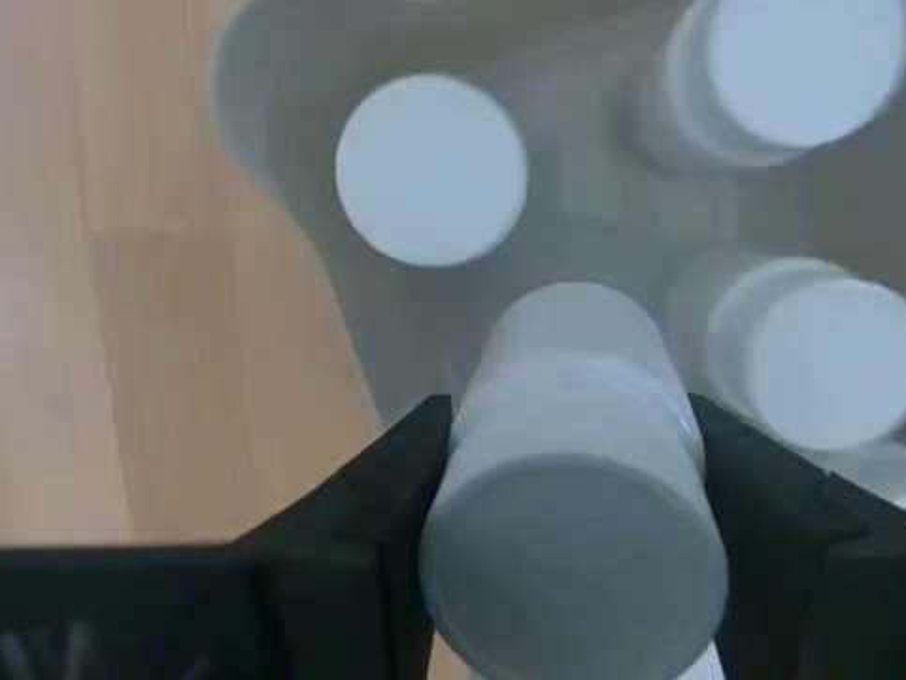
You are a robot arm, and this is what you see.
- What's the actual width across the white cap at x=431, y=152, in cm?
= 3.7
